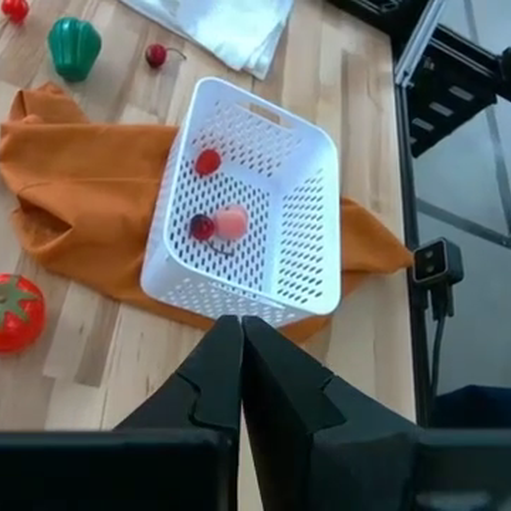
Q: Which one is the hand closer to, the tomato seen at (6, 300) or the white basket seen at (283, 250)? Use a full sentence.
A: Measured against the tomato seen at (6, 300) and the white basket, the gripper tips sit closer to the tomato.
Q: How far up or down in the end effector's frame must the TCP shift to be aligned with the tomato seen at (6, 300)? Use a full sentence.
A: The up/down offset of the tomato seen at (6, 300) from the tool axis, in gripper coordinates, is 7.4 centimetres down.
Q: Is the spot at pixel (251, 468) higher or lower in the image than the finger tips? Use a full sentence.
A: The spot at pixel (251, 468) is lower in the image.
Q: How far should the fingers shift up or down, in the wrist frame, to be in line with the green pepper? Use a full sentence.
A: In the eye-in-hand camera, the up/down gap between the gripper's aim and the green pepper is 10.1 centimetres up.
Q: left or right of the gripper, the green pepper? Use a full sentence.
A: To reach the green pepper, the hand has to go left.
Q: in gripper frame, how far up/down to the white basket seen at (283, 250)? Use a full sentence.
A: For the arm to point straight at the white basket seen at (283, 250), its up/down shift in the gripper's own frame is 9.0 centimetres down.
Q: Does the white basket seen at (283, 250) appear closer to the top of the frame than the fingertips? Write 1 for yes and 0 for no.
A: 1.
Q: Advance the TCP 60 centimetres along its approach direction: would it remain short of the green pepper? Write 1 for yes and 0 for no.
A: 0
